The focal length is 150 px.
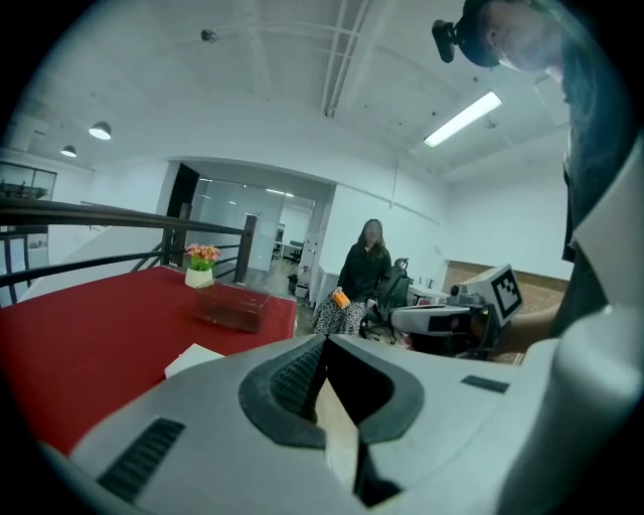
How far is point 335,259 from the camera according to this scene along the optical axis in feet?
8.350

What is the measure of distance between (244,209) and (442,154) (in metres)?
5.057

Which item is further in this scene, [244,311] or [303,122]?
[303,122]

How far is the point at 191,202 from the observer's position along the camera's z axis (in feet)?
11.308

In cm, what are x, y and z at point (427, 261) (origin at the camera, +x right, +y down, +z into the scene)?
(212.9, 5.3, 277.4)

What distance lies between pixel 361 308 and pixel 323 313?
39.1 centimetres

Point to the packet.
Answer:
(193, 359)

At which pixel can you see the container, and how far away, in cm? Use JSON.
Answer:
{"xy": [233, 307], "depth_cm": 38.8}

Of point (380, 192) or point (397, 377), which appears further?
point (380, 192)

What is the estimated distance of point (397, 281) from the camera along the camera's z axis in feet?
4.983

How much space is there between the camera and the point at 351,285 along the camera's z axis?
1.477 m

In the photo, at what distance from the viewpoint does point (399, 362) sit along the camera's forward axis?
61 millimetres

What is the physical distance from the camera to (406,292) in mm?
2216

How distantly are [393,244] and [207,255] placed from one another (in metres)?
2.773

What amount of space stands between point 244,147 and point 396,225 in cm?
310.2

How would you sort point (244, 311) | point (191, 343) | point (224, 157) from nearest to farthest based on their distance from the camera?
1. point (191, 343)
2. point (244, 311)
3. point (224, 157)

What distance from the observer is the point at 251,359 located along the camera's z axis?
0.066 meters

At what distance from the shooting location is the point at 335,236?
251.4 centimetres

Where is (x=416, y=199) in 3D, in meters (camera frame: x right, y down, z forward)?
(1.817, -1.163, 2.611)
